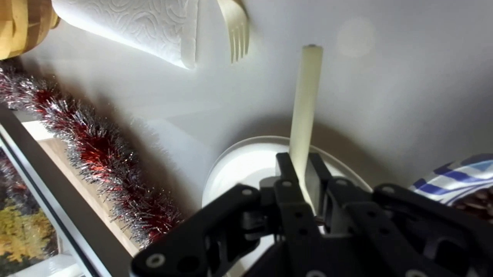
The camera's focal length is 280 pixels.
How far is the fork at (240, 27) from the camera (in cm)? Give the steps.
Real span ≈ 2.0 cm
Edges: (228, 30), (249, 26)
Span in the image = sqrt((249 - 228)^2 + (30 - 26)^2) = 21 px
Distance from the camera = focal length * real span / span in the image = 280 * 2.0 / 21 = 26.7 cm
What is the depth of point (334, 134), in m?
0.227
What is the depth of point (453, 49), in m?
0.166
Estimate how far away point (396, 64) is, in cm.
18.7
